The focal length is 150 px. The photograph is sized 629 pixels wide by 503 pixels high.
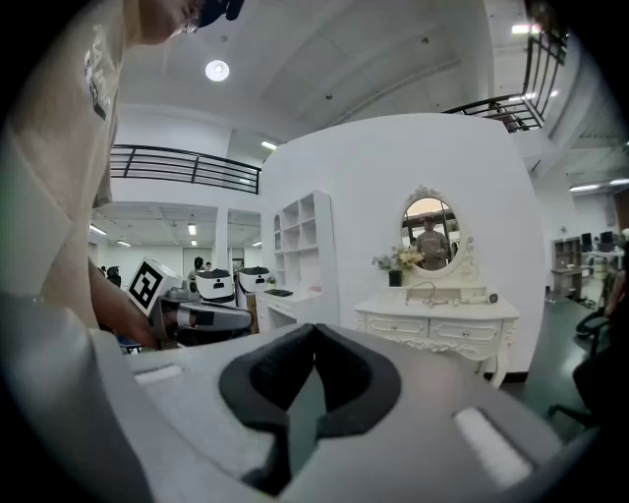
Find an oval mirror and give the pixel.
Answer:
[428, 221]

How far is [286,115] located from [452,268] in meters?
4.870

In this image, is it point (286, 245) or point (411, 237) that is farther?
point (286, 245)

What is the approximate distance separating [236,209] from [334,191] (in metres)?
2.374

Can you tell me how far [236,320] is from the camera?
0.180 m

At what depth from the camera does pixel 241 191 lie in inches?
123.13

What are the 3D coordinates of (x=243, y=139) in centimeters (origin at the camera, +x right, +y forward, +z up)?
(-208.8, 349.3, 324.4)

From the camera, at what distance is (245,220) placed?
3941mm

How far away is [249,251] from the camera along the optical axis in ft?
16.426

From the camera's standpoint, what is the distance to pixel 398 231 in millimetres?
1194

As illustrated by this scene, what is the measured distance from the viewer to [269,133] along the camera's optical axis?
11.295 feet

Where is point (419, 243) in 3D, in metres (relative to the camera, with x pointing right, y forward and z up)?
(0.880, 1.108, 0.068)

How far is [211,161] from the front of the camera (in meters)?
2.777

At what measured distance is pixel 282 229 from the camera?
212.4 cm

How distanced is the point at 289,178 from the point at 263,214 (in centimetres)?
108.2

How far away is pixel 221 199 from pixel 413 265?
352.4 centimetres

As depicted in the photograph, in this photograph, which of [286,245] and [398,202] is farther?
[286,245]
